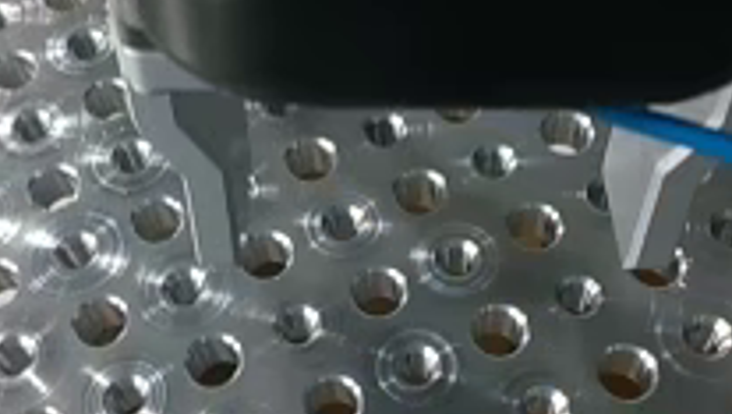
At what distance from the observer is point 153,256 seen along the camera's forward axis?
0.589ft

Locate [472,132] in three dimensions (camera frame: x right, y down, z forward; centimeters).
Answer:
(1.9, -1.3, 18.9)

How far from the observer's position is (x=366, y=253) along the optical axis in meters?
0.178

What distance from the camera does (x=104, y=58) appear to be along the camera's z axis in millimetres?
202

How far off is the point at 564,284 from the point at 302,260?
4.3cm

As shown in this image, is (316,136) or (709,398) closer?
(709,398)

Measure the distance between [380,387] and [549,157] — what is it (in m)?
0.051

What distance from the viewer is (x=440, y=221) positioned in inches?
7.10

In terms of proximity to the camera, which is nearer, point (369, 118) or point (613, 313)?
point (613, 313)

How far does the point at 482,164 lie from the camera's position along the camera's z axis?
0.613 ft

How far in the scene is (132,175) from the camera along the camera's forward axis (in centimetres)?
18.8

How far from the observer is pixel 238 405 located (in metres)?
0.165

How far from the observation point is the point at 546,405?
166 mm

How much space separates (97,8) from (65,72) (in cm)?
1.6

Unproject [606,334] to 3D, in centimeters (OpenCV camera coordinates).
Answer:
(3.8, 2.0, 16.9)

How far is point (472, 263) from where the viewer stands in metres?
0.177

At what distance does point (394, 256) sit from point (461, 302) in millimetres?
14

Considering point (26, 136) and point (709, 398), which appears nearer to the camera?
point (709, 398)

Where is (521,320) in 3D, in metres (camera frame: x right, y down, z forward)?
(0.025, 0.018, 0.171)

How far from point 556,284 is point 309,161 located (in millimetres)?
49

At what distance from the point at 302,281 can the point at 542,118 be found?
52 mm
